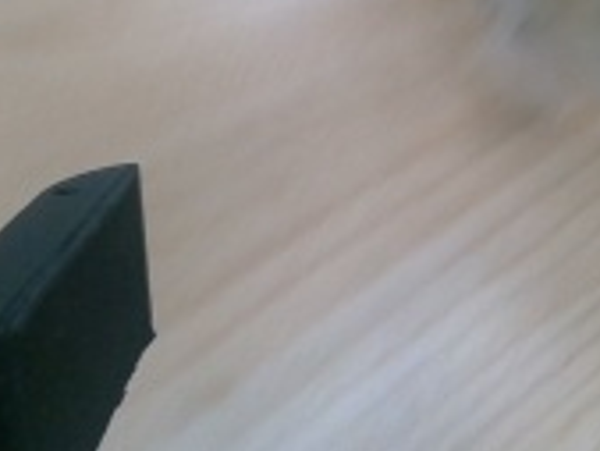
Prompt: What distance separates the point at <530, 378> from the camera? Reply in plain English.
Response: The point at <530, 378> sits 181 mm from the camera.

Prompt: Measure how far the point at <442, 417> and the point at <218, 225> are from each other. Reply in plain English.
Response: The actual distance between the point at <442, 417> and the point at <218, 225> is close to 74 mm.

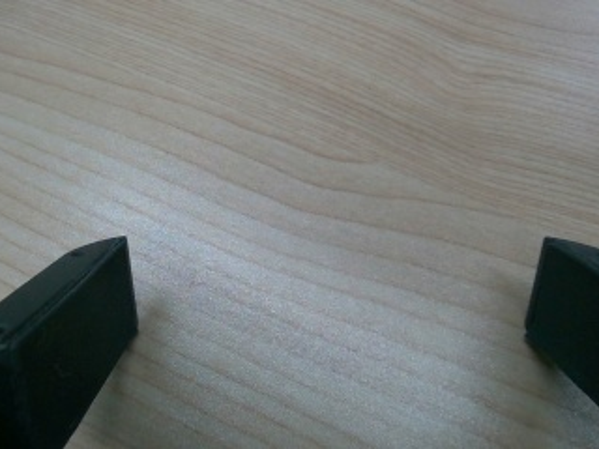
Prompt: What distance separates the point at <407, 163> from the camera? Reply in plain English.
Response: The point at <407, 163> sits 117 mm from the camera.

Prompt: Measure how far the point at <15, 73> and the point at <407, 163> are from each other. Reply in plain English.
Response: The actual distance between the point at <15, 73> and the point at <407, 163> is close to 131 mm.

